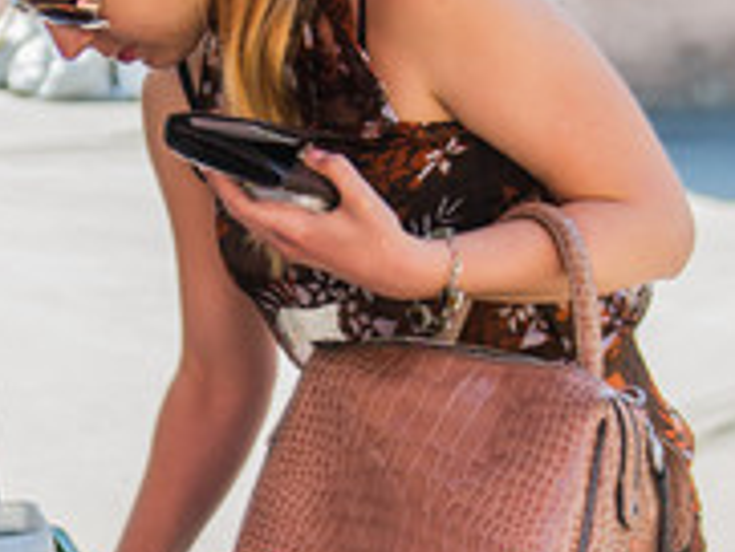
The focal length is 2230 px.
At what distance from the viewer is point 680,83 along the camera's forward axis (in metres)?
15.4

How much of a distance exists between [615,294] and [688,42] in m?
13.6

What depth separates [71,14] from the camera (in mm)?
2014

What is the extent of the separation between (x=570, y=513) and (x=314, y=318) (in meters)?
0.35

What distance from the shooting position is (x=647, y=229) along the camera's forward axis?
76.6 inches

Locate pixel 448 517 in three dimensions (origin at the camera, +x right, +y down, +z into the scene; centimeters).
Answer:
(7, 20, 186)

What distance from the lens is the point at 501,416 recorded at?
6.10ft

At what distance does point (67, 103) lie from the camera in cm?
1537

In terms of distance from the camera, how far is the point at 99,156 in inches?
500

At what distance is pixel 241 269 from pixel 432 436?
34 cm

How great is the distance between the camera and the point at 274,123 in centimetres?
192

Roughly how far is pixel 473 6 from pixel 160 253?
306 inches

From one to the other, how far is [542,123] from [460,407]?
0.83 ft

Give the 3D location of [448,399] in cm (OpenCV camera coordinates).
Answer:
(7, 10, 188)

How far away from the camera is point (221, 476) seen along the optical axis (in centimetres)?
237

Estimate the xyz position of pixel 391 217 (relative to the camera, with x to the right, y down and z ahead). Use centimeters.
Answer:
(2, -5, 183)

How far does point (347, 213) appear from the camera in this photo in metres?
1.80
